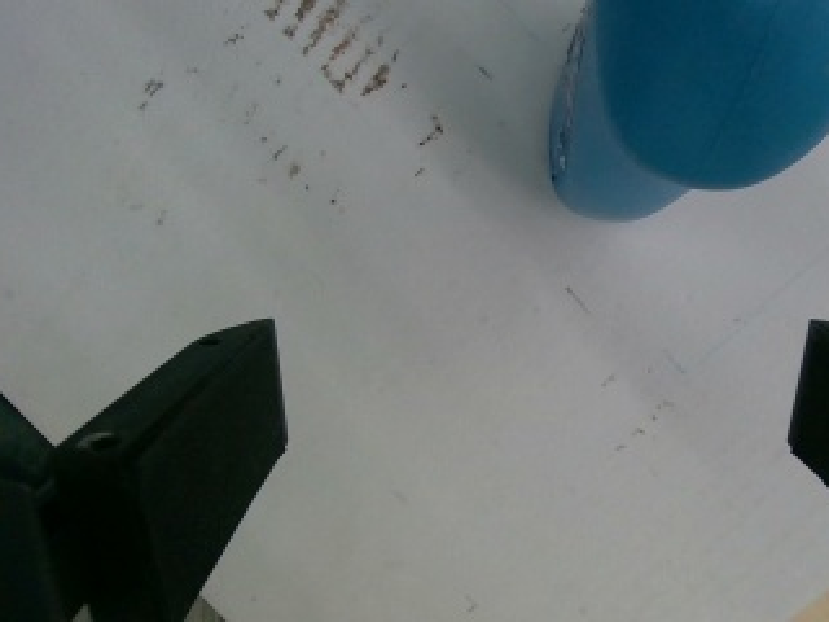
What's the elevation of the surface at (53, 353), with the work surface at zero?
It's 0.0 cm up.

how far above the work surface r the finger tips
The tips are 14.2 cm up.

